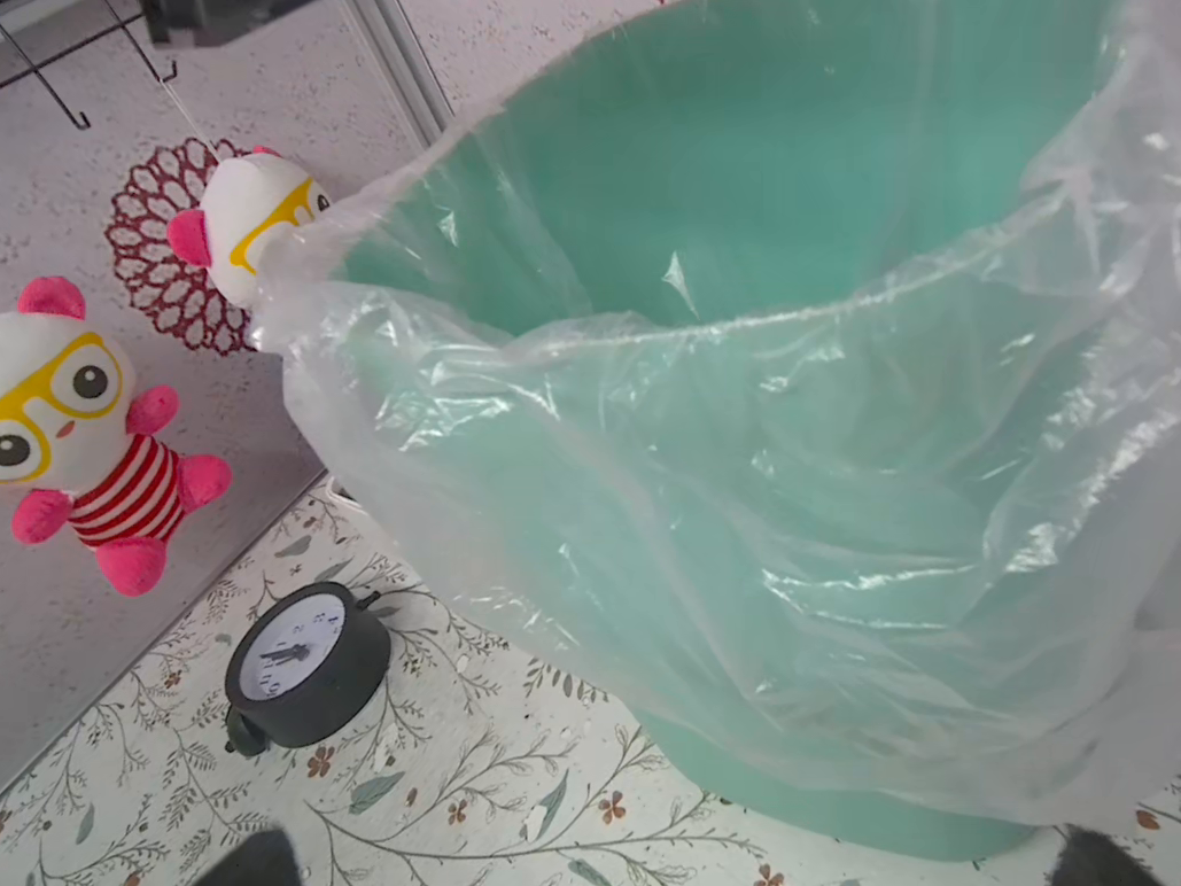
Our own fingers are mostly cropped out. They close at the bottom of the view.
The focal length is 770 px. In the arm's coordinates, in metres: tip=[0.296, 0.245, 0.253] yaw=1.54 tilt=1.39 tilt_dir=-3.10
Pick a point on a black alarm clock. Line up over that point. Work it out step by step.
Black alarm clock: pixel (304, 665)
Where the gripper would land: below the image
Error right in the image ~ -0.315 m
Error up in the image ~ 0.243 m
Image right, in the arm's axes = (cos(yaw), sin(yaw)) = (cos(1.54), sin(1.54)) = (0.031, 1.000)
Image up, in the arm's axes = (-sin(yaw), cos(yaw)) = (-1.000, 0.031)
Move = error right * image right + error up * image up = -0.315 * (0.031, 1.000) + 0.243 * (-1.000, 0.031) = (-0.253, -0.307) m
New position = tip + move = (0.296, 0.245) + (-0.253, -0.307) = (0.043, -0.062) m
Distance to move = sqrt((-0.253)**2 + (-0.307)**2) = 0.398 m
Lined up before the move (within 0.02 m)? 0.398 >= 0.02, so no
